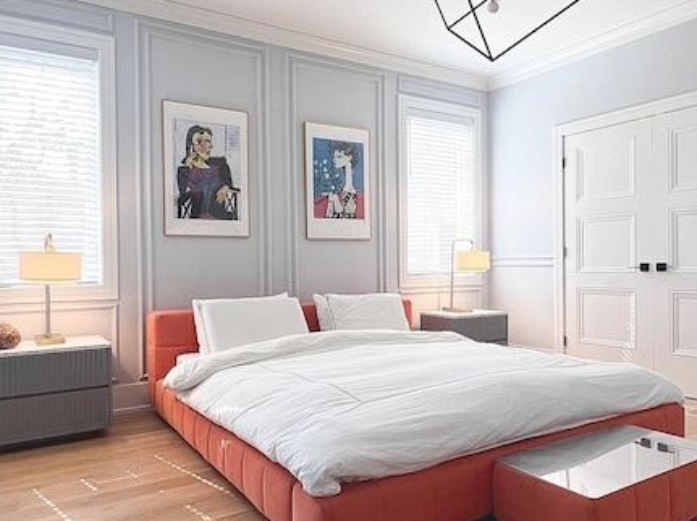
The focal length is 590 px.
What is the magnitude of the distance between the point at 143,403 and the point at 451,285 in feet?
9.26

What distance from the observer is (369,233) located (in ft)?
16.7

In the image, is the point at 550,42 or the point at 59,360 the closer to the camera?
the point at 59,360

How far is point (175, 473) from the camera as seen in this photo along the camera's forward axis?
2945 mm

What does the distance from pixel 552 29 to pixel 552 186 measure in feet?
4.45

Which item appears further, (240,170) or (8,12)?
(240,170)

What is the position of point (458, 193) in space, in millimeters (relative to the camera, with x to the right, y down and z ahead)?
(1064, -654, 5721)

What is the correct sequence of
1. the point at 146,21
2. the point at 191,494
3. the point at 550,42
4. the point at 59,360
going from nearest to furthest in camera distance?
the point at 191,494 < the point at 59,360 < the point at 146,21 < the point at 550,42

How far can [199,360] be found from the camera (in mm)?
3293

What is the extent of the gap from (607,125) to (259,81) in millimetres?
2817

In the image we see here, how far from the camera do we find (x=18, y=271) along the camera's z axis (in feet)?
11.5

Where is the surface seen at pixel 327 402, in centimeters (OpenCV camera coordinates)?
(-8, 55, 238)

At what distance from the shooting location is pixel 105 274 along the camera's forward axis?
12.8 feet

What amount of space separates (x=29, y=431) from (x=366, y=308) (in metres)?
2.26

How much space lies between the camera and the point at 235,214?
4.39 m

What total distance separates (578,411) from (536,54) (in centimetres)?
365

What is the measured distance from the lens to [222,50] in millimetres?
4346

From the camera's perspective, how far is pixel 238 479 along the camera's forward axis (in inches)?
100

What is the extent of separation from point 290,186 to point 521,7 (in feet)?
7.04

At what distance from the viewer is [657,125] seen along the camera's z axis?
14.5 feet

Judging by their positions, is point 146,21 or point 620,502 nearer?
point 620,502

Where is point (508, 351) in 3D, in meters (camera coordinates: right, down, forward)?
(0.92, 0.52, 3.46)

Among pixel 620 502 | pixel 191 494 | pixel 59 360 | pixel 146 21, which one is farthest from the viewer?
pixel 146 21
